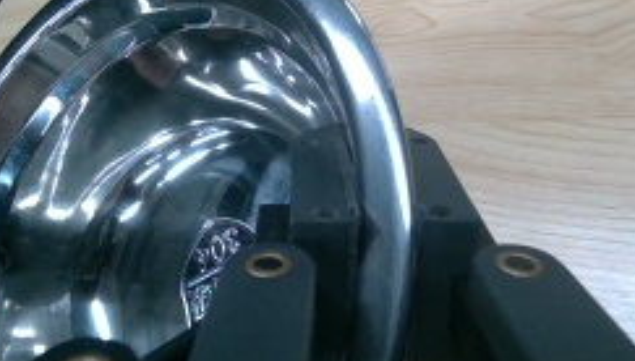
| distance from camera to the point at [14, 270] (centimetres) | 16.8 |
| range the point at [398, 30] to the point at [346, 22] (centimetres) | 16.8 |
| the point at [24, 113] distance to camera (centimetres) | 16.1 |
| nearer the camera, the point at [615, 51] or the point at [398, 30] | point at [615, 51] |
